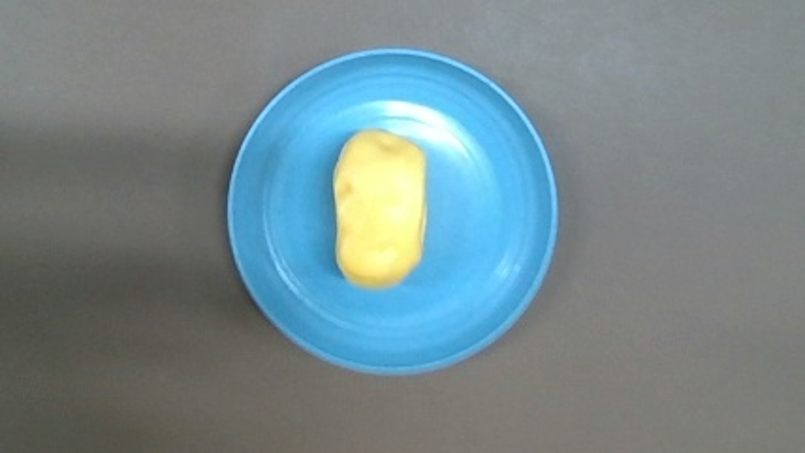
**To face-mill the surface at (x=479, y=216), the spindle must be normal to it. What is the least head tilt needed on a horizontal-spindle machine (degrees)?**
85

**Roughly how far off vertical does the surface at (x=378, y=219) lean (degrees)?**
87

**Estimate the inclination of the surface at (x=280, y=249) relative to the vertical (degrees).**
72

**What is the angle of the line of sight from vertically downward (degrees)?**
10

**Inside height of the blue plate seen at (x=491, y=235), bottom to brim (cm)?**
1.5

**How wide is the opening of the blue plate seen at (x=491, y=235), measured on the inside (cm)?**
18.6

